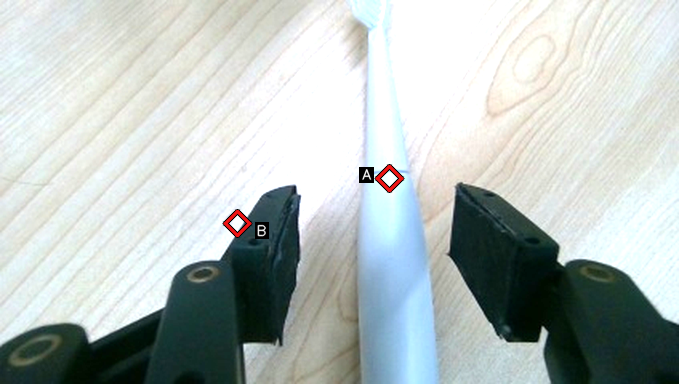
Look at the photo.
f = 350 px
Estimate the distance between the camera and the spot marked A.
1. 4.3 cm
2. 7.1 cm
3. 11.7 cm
3.
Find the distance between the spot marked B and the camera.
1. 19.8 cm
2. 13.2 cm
2.
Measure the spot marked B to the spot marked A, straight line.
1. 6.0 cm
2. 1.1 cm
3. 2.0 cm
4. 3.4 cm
1.
